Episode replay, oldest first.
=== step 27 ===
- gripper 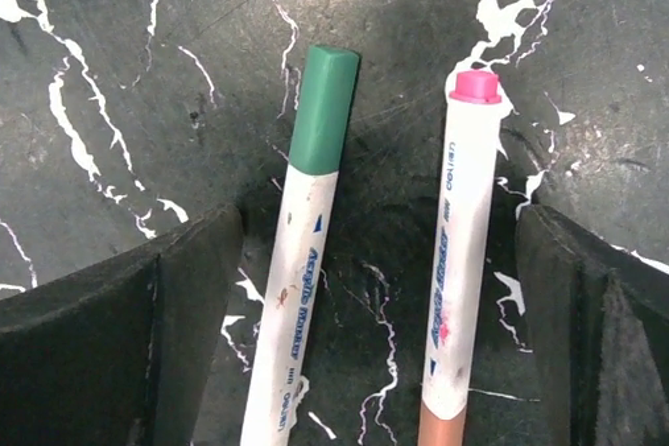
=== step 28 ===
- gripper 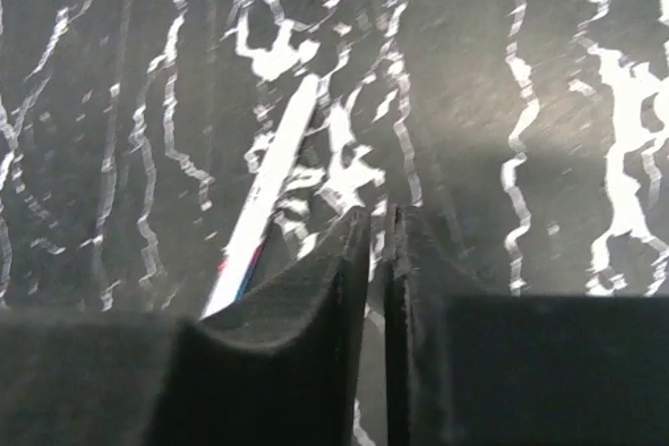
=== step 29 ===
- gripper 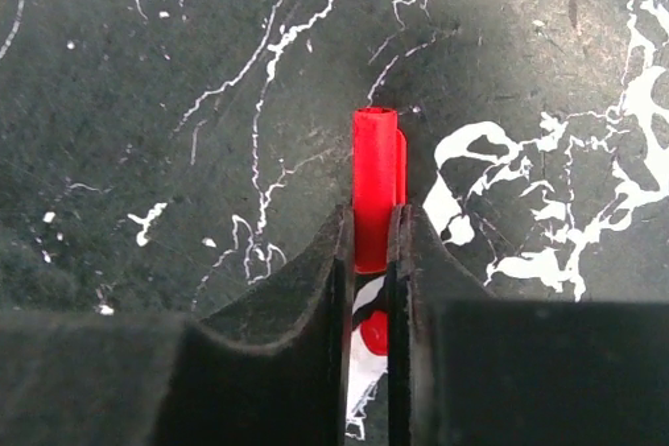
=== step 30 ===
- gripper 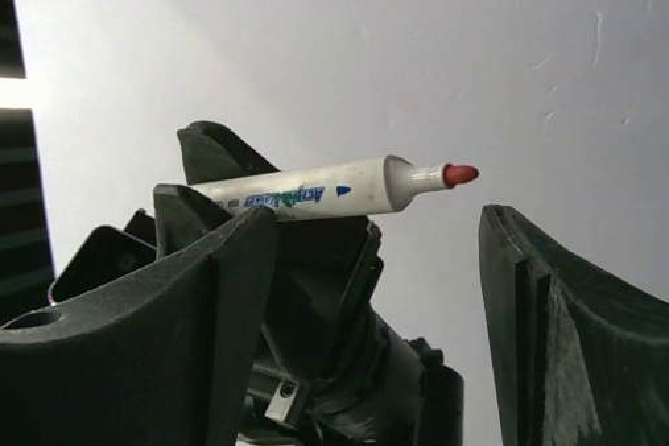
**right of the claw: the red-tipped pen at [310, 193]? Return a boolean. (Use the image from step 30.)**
false

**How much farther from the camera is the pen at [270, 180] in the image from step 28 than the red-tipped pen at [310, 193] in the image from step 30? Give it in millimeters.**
72 mm

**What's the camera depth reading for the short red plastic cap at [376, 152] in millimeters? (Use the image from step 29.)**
138 mm

